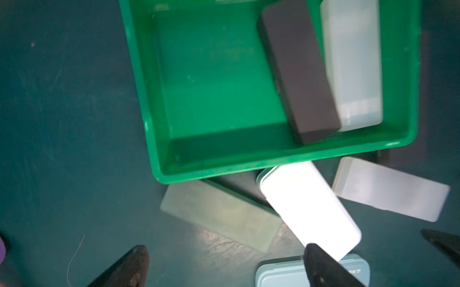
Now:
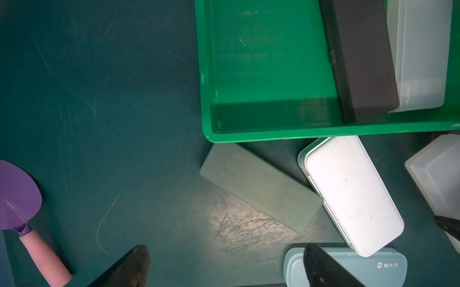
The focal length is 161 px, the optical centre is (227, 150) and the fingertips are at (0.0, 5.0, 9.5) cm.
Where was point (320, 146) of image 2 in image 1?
[273, 170]
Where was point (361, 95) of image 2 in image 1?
[305, 120]
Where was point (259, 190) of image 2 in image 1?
[220, 217]
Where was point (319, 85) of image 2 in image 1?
[270, 112]
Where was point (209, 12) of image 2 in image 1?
[154, 54]
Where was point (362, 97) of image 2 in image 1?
[307, 122]
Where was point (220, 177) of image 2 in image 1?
[181, 210]
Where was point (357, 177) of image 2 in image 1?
[311, 195]
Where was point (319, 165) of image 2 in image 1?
[275, 188]
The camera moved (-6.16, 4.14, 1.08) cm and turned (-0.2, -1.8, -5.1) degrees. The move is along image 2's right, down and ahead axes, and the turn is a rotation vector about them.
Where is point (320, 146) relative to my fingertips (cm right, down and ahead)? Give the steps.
Same point in image 1: (273, 170)
Lens distortion: small
With the camera's turn undone = (273, 170) rotated by (0.2, 1.8, 5.1) degrees = (277, 174)
Disparity in x = 277 - 320 = -43 px
Pixels from centre = 277 - 227 = 50 px
Depth = (focal length * move right - pixels from centre * move ahead) / disparity = (161 * (-6.16) - 50 * 1.08) / (-43) = (-991.76 - 54) / (-43) = -1045.76 / (-43) = 24.3 cm
Right of the camera = (x - centre x) * depth / focal length = (320 - 227) * 24.3 / 161 = 14.0 cm
Down from the camera = (y - centre y) * depth / focal length = (146 - 150) * 24.3 / 161 = -0.6 cm
Offset = (right, down, depth) - fingertips = (14.0, -0.6, 24.3) - (0.0, 5.0, 9.5) = (14.0, -5.6, 14.8) cm
If I closed now, would that point be between the fingertips? no
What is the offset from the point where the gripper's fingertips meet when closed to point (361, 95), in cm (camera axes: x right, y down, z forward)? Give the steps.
Same point in image 1: (305, 120)
Lens distortion: small
With the camera's turn undone = (305, 120) rotated by (0.2, 1.8, 5.1) degrees = (314, 126)
Disparity in x = 314 - 361 = -47 px
Pixels from centre = 314 - 227 = 87 px
Depth = (focal length * move right - pixels from centre * move ahead) / disparity = (161 * (-6.16) - 87 * 1.08) / (-47) = (-991.76 - 93.96) / (-47) = -1085.72 / (-47) = 23.1 cm
Right of the camera ≈ 19.2 cm
Down from the camera ≈ -7.5 cm
Offset = (right, down, depth) - fingertips = (19.2, -7.5, 23.1) - (0.0, 5.0, 9.5) = (19.2, -12.5, 13.6) cm
If I closed now, would that point be between the fingertips? no
